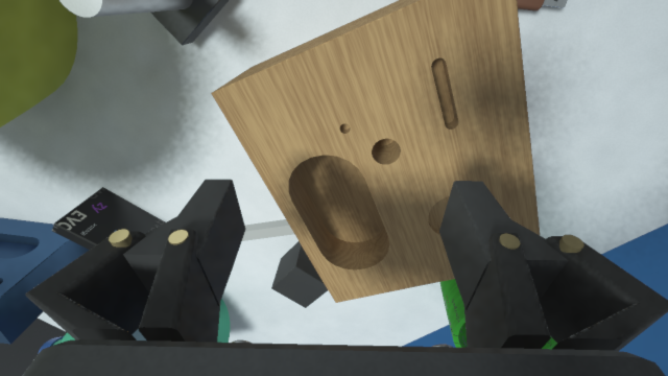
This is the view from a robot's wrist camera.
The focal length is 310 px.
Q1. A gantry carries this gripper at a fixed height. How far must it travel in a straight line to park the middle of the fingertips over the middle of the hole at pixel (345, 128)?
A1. around 1.1 cm

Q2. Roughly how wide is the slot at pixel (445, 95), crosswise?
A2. around 0.6 cm

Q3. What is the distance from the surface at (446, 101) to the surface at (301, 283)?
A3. around 16.7 cm

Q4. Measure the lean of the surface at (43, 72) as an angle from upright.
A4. around 10°

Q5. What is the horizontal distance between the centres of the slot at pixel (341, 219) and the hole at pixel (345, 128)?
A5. around 5.2 cm

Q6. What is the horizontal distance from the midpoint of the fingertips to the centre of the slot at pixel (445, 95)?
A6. around 4.9 cm

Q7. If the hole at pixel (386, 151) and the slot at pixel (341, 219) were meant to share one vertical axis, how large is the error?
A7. around 4.6 cm

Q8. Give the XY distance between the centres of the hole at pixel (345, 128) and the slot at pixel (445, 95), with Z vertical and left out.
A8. around 4.5 cm

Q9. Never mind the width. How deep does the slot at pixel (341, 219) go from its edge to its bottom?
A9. around 2.5 cm

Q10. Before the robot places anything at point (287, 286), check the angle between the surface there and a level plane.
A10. around 0°

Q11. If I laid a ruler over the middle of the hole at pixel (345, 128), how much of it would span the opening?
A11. around 0.5 cm

